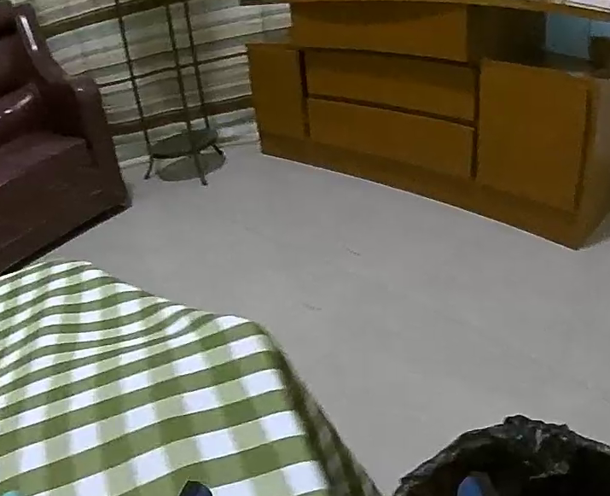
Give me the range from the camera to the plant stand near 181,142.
2.035 m.
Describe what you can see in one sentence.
I see a room with a pale floor, a table covered by a checked cloth, a dark reddish-brown armchair, a metal stand by striped curtains, a wooden cabinet, and a black-lined bin at the lower right.
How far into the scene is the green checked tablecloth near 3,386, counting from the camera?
Around 0.249 m.
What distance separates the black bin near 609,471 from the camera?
I'd estimate 0.267 m.
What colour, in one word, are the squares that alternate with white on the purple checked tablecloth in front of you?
Green
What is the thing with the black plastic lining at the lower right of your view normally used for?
Holding rubbish
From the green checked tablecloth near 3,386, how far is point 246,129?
The distance is about 2.014 m.
